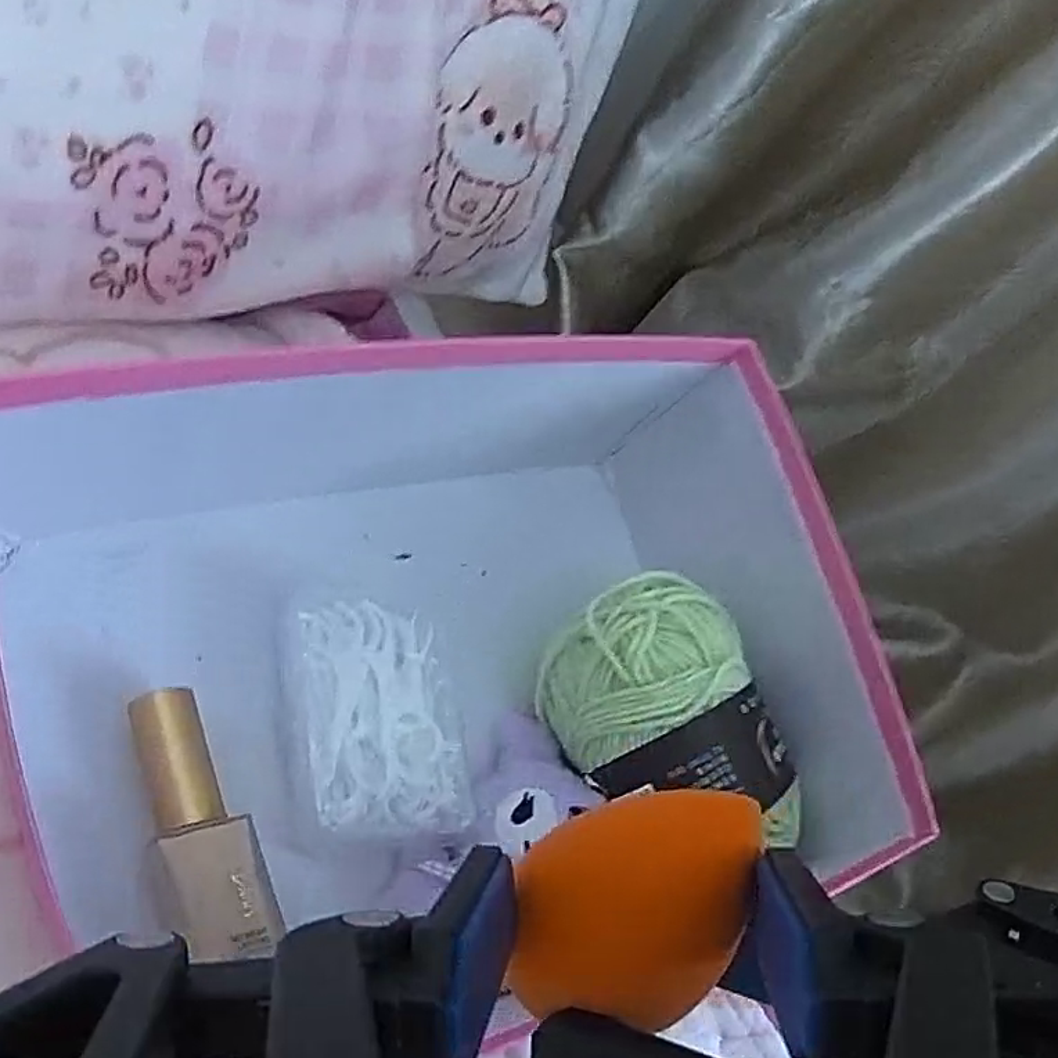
closest to cam between the orange sponge at (633, 900) and the pink box at (148, 513)?
the orange sponge

How wide should I open the fingers to get around the green yarn at (650, 657) (metres)? No need to be exact.
0.05 m

What's the overall length of the green yarn at (650, 657) (metres)? No need to be exact.
0.08 m

